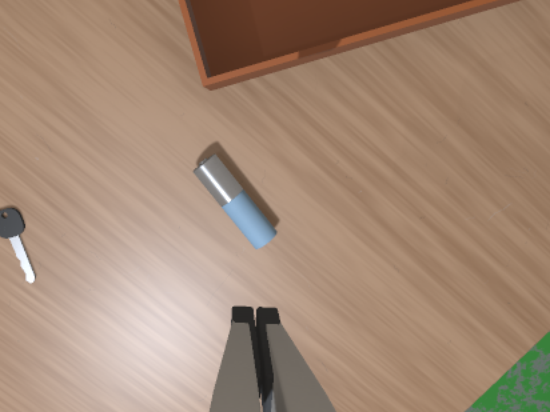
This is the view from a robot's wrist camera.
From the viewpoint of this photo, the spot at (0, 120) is 33 cm away.
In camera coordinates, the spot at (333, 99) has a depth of 35 cm.
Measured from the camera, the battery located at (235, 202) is 33 cm away.
